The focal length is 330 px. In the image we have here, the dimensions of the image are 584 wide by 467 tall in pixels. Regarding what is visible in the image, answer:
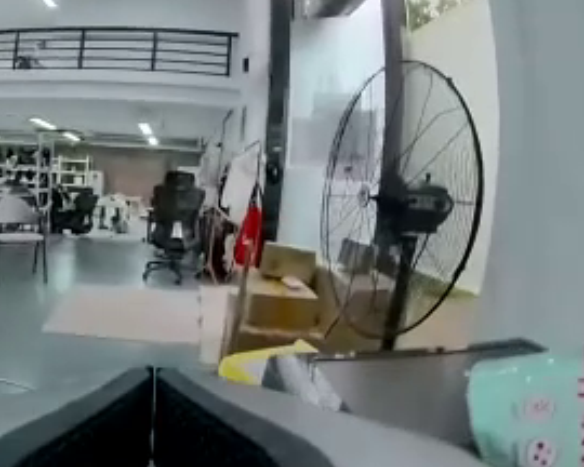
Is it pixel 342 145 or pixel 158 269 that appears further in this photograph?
pixel 158 269

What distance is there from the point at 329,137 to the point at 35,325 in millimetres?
2214

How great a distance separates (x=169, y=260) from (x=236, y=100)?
274.2 centimetres

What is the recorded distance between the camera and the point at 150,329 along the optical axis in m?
2.02

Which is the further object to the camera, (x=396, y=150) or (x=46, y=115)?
(x=46, y=115)

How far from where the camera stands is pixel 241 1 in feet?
14.36

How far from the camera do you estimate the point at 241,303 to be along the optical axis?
1.45 meters

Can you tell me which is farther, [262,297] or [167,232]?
[167,232]

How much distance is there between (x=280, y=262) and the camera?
1612 millimetres

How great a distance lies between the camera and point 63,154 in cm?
447.3

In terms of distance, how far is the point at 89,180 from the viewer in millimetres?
4475

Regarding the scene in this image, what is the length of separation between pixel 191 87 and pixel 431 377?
4.97 m

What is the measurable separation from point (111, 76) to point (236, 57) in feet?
6.46

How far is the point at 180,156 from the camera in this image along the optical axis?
5149 millimetres

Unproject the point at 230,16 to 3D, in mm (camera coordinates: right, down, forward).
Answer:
(-741, -3432, 4550)

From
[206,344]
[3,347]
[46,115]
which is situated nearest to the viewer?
[3,347]

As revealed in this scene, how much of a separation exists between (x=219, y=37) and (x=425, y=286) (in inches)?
192.22

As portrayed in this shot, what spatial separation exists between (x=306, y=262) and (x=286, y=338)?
41.1cm

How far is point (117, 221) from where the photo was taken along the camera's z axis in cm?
462.8

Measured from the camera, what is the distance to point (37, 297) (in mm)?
1987

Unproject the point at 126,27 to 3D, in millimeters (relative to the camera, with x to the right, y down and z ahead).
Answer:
(-2309, -3245, 4006)

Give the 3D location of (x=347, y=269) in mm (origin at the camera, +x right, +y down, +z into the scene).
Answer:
(262, 167, 1631)

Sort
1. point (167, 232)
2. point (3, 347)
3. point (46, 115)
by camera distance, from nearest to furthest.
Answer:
point (3, 347) < point (167, 232) < point (46, 115)
